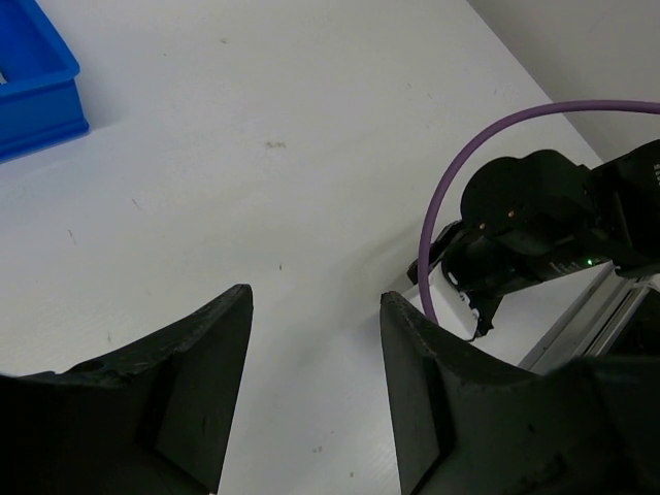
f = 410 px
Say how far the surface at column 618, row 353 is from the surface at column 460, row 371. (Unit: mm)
616 millimeters

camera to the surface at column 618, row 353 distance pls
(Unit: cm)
54.9 centimeters

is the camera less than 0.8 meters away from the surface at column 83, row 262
Yes

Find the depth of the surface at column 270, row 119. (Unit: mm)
503 millimeters

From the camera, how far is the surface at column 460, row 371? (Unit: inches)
2.8 inches

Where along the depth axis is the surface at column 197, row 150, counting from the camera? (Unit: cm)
45.1 centimeters

